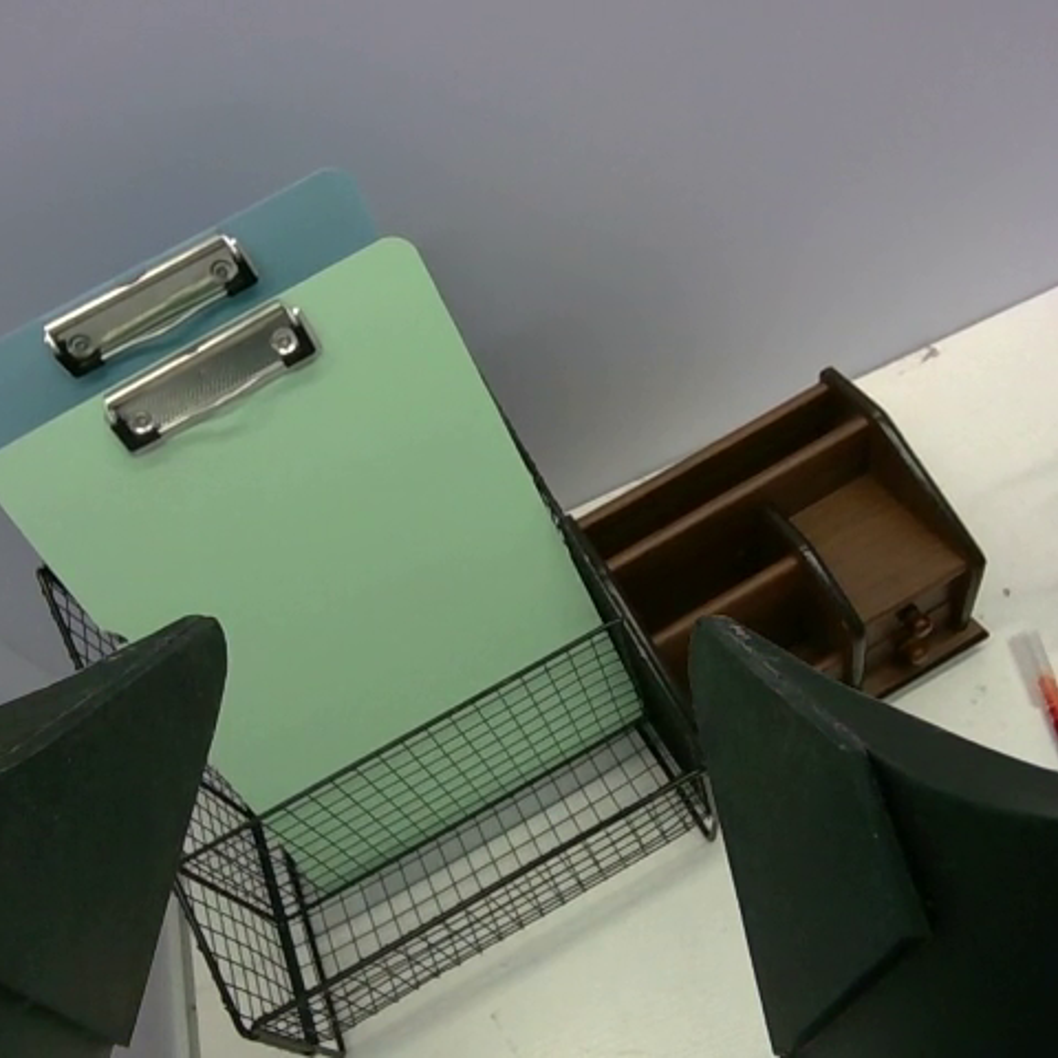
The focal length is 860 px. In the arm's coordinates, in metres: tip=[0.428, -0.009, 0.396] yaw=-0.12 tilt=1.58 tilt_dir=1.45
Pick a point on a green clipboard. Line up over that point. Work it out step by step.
Green clipboard: pixel (351, 516)
Going straight down, the gripper lands at: (699, 1044)
Gap right in the picture ≈ -0.109 m
Gap up in the picture ≈ 0.189 m
Picture right, in the arm's axes = (cos(yaw), sin(yaw)) = (cos(-0.12), sin(-0.12)) = (0.993, -0.120)
Picture up, in the arm's axes = (-sin(yaw), cos(yaw)) = (0.120, 0.993)
Move = gap right × picture right + gap up × picture up = -0.109 × (0.993, -0.120) + 0.189 × (0.120, 0.993) = (-0.086, 0.201) m
Goal = tip + move = (0.428, -0.009) + (-0.086, 0.201) = (0.342, 0.192) m
Distance to move = √((-0.086)² + 0.201²) = 0.219 m
Lined up before moving (within 0.02 m)? 0.219 ≥ 0.02, so no
